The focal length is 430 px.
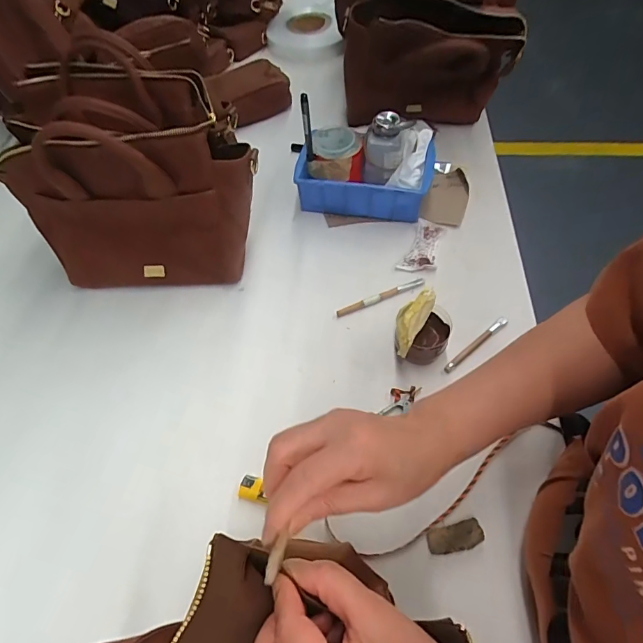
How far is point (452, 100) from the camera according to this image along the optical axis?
78.7 cm

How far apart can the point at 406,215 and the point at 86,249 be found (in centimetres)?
45.3

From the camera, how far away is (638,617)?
225 millimetres

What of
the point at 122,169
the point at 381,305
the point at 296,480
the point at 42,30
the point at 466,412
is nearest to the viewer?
the point at 296,480

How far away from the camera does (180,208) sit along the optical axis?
1.698 feet

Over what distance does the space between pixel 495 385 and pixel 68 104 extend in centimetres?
50.3

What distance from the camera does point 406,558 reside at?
405 millimetres

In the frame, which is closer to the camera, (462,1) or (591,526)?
(591,526)

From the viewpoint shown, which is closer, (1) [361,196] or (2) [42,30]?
(1) [361,196]

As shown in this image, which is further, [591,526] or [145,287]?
[145,287]

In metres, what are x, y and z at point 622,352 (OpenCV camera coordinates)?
(0.225, 0.023, 0.323)

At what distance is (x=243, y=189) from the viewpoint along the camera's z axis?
1.708ft

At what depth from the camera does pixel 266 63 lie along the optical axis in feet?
2.783

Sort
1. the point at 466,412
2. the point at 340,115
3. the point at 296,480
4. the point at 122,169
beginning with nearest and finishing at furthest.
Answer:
the point at 296,480
the point at 466,412
the point at 122,169
the point at 340,115

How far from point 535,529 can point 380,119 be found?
1.804 feet

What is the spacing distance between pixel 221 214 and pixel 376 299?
0.227 metres

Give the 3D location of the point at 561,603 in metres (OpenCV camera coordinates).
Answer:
(0.176, 0.208, 0.319)

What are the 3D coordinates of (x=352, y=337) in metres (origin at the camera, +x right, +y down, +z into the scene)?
(0.040, 0.020, 0.555)

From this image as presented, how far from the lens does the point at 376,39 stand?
63.0 centimetres

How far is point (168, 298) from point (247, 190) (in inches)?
7.84

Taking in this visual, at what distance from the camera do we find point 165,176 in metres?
0.485

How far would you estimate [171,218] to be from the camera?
0.524m

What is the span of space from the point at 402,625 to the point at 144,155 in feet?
1.551
